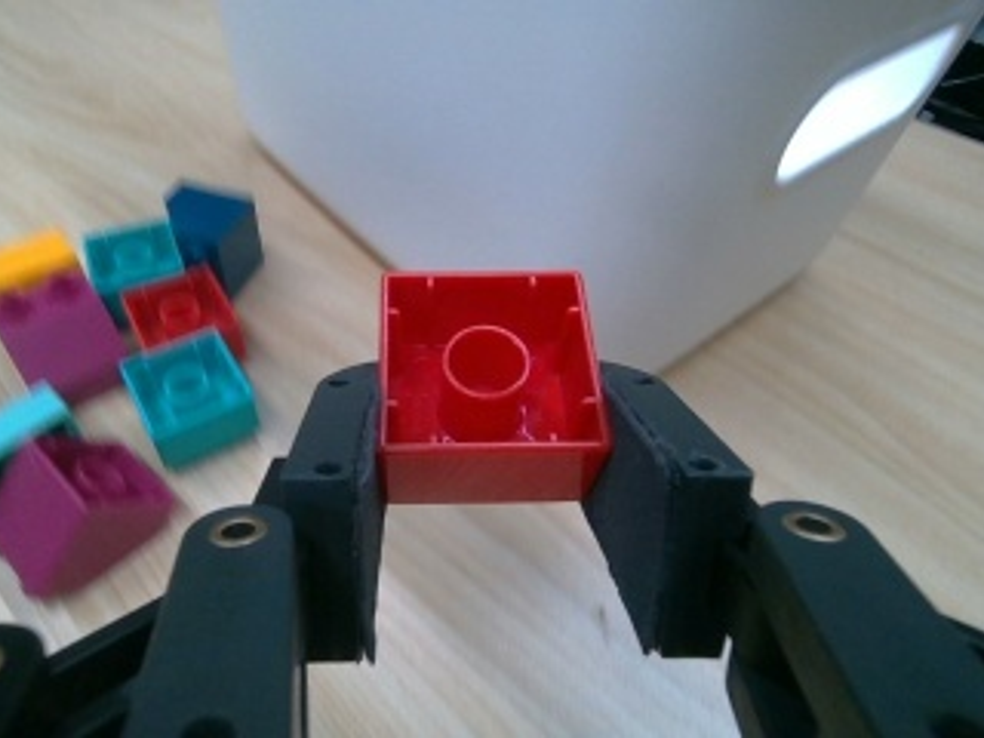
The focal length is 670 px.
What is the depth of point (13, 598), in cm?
18.1
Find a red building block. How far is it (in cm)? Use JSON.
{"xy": [179, 305], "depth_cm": 23.1}
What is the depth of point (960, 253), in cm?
30.4
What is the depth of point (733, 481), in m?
0.07
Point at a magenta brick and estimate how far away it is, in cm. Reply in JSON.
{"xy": [78, 505], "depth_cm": 16.6}
